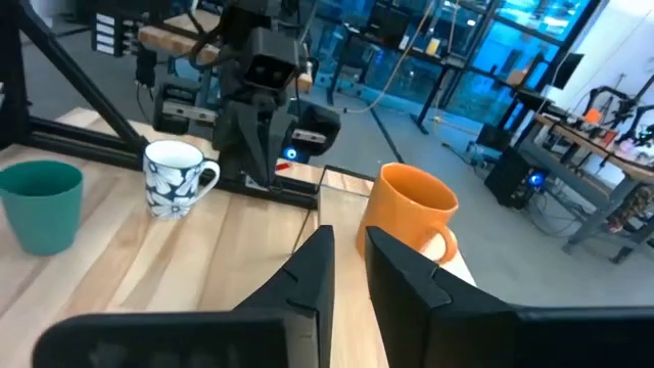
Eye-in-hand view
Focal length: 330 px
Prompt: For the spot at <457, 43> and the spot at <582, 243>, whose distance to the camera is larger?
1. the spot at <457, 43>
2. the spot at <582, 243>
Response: 1. the spot at <457, 43>

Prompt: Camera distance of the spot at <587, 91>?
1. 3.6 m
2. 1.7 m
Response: 1. 3.6 m

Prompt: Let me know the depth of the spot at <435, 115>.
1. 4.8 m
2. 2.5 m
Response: 1. 4.8 m

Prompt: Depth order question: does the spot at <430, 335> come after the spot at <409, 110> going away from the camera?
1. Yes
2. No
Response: 2. No

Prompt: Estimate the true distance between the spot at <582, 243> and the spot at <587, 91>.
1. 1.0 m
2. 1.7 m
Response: 2. 1.7 m

